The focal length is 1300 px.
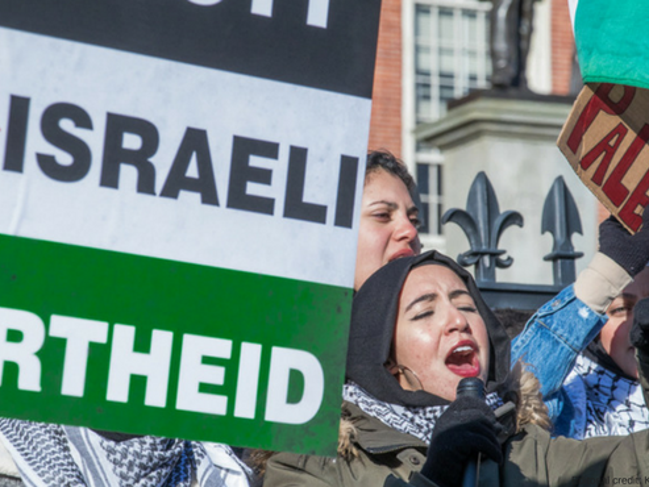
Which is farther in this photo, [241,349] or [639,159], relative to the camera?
[639,159]

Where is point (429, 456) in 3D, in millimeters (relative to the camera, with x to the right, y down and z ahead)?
(220, 445, 2713)

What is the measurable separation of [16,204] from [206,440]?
57cm

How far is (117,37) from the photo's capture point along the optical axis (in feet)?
8.19

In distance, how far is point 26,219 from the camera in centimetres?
238

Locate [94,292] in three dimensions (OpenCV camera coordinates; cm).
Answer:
(-43, 9, 243)

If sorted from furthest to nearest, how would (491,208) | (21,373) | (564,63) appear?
1. (564,63)
2. (491,208)
3. (21,373)

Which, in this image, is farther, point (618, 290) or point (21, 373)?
point (618, 290)

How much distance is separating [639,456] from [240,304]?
0.99 meters

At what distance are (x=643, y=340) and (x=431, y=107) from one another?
546 inches

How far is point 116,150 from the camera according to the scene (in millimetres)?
2464

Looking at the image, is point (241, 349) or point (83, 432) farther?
point (83, 432)

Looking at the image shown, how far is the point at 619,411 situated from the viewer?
369 cm

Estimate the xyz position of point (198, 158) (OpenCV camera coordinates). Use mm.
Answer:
(-245, -165, 2515)

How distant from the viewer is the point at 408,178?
4137mm

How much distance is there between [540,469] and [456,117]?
532 centimetres

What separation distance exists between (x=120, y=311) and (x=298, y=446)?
0.43m

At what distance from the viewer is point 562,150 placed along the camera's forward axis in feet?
11.0

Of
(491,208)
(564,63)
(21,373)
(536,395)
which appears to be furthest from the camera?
(564,63)

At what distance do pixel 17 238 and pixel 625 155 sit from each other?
5.52 ft

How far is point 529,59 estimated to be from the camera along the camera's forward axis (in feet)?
53.1

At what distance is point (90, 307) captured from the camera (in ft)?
7.94

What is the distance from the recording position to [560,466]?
296cm
